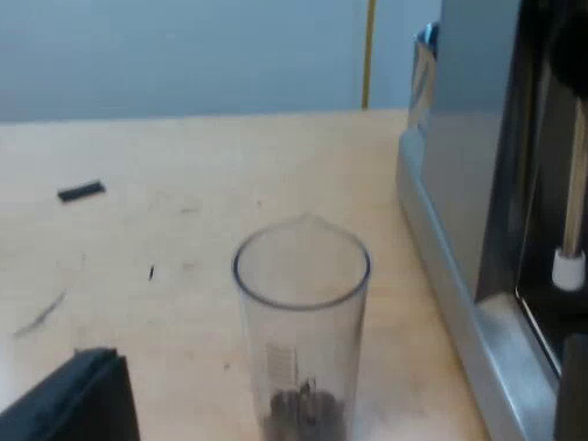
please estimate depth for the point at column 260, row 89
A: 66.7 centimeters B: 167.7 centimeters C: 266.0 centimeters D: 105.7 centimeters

D

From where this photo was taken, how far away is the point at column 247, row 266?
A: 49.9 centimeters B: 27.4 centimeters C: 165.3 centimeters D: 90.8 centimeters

B

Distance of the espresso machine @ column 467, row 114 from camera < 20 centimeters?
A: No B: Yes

A

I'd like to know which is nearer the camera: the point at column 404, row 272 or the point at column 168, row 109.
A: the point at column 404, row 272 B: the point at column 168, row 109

A

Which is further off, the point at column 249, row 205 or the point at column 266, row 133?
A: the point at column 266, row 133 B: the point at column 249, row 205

A

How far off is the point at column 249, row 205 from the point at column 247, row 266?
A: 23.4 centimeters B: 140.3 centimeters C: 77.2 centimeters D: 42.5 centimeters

A

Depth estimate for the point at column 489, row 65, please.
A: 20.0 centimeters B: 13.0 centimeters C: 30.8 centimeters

C

